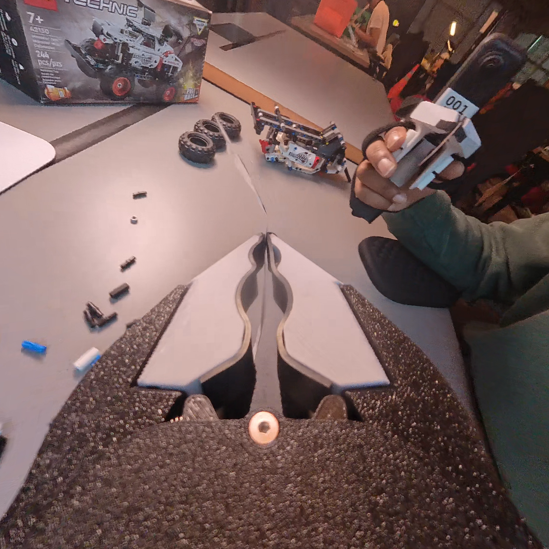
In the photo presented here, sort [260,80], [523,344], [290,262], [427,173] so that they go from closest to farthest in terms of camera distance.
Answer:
[290,262] → [427,173] → [523,344] → [260,80]

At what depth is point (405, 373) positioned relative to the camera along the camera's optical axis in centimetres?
6.8

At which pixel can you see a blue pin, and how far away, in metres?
(33, 346), 0.188 metres

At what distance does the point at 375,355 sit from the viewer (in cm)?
7.3

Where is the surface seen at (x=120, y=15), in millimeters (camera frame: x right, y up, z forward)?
(-202, 341, 324)

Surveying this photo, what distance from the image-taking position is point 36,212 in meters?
0.248

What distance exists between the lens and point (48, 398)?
0.181m

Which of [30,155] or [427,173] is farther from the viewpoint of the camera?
[30,155]

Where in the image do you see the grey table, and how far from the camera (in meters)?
[179, 222], 0.315 meters

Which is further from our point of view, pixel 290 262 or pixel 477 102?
pixel 477 102

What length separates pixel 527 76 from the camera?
448.5 cm

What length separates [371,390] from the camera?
6.5 cm

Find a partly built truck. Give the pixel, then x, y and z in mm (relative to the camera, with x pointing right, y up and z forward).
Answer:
(299,149), at (47, 229, 463)

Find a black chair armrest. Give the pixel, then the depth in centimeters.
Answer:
(403, 273), 40.9 centimeters

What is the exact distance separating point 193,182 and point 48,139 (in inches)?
6.81

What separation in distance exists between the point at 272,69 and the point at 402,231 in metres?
0.668

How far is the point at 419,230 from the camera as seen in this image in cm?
39.0

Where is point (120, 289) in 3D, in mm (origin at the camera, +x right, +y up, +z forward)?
(-139, -13, 233)

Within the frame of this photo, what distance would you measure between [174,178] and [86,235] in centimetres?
14.6

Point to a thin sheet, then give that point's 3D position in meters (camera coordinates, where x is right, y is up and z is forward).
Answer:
(250, 183), at (-0.036, 0.137, 0.379)

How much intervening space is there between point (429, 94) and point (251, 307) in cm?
522.3

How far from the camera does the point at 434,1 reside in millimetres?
4104
